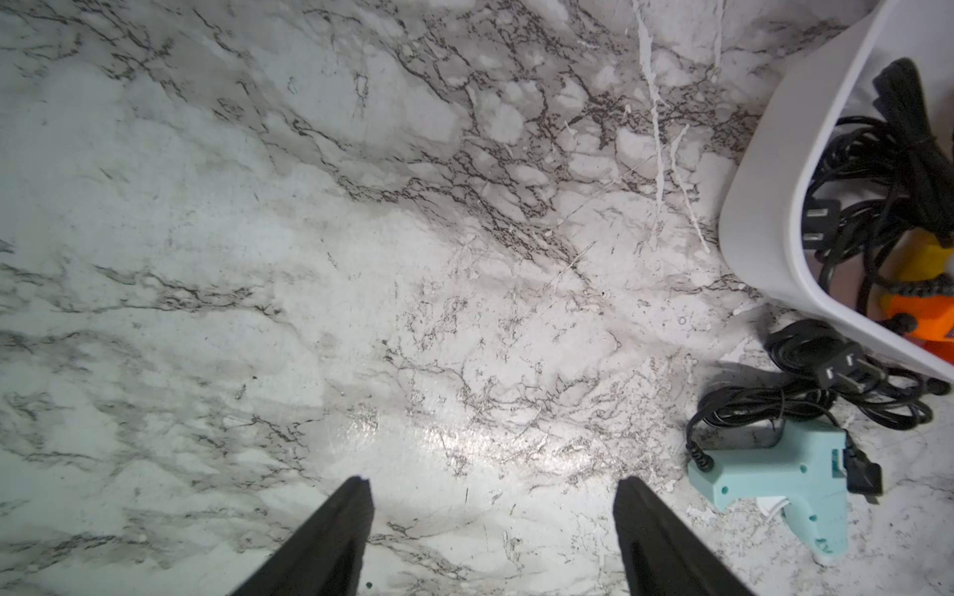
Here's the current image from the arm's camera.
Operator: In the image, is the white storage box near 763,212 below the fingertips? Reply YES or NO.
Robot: NO.
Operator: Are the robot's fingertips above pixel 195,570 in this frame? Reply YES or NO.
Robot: YES.
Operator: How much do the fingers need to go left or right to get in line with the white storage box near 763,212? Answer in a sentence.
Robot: The lateral move that lines the hand up with the white storage box near 763,212 is 14.3 cm right.
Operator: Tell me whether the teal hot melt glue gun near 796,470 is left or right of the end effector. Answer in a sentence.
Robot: Relative to my fingers, the teal hot melt glue gun near 796,470 is on my right.
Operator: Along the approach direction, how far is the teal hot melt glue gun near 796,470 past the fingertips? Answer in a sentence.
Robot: The teal hot melt glue gun near 796,470 lies ahead of the gripper tips, along the gripper axis, by 8.8 cm.
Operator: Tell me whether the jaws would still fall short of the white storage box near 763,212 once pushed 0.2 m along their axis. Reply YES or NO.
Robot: NO
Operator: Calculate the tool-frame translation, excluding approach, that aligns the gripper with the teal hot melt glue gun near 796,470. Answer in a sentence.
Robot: The sideways and vertical offset from the gripper's axis to the teal hot melt glue gun near 796,470 is 20.6 cm right and 10.5 cm down.
